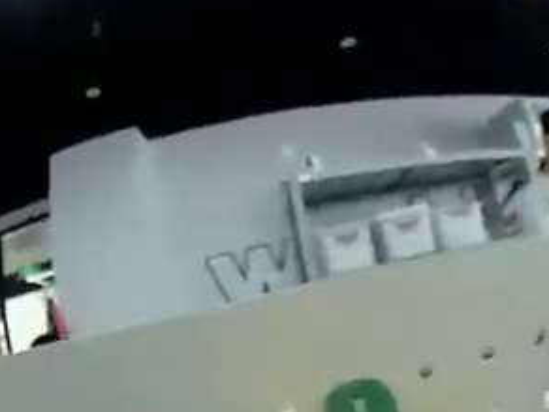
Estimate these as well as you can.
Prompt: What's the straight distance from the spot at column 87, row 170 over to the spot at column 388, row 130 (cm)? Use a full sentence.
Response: Measured in 3D, the distance from the spot at column 87, row 170 to the spot at column 388, row 130 is 217 centimeters.

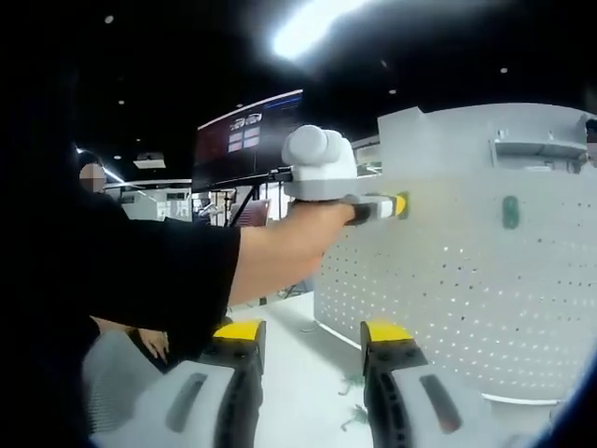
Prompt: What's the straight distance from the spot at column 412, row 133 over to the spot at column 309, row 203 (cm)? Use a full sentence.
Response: Measured in 3D, the distance from the spot at column 412, row 133 to the spot at column 309, row 203 is 297 centimeters.

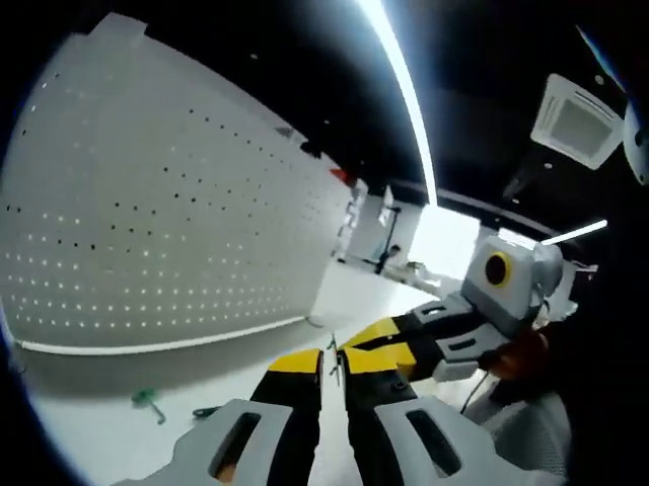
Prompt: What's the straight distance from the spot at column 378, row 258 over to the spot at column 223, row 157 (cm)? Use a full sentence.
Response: Measured in 3D, the distance from the spot at column 378, row 258 to the spot at column 223, row 157 is 217 centimeters.

